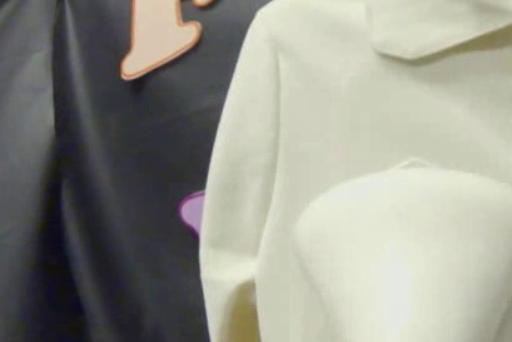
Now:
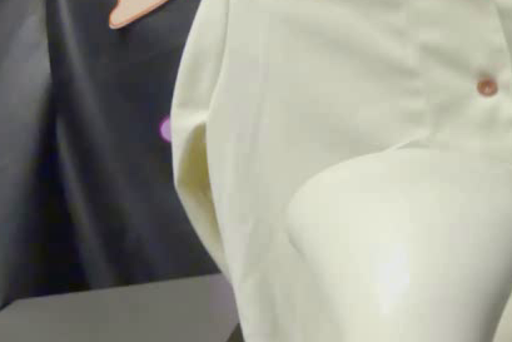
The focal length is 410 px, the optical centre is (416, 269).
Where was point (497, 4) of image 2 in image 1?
out of view
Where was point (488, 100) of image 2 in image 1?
out of view
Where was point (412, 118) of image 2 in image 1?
out of view
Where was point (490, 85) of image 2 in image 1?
out of view
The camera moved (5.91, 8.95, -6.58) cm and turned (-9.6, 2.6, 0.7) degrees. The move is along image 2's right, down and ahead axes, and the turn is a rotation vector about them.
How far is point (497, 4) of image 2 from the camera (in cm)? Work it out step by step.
Same point in image 1: out of view, so can't triangulate
Estimated depth ≈ 21.5 cm
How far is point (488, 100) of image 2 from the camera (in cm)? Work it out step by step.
Same point in image 1: out of view, so can't triangulate
Estimated depth ≈ 23.6 cm
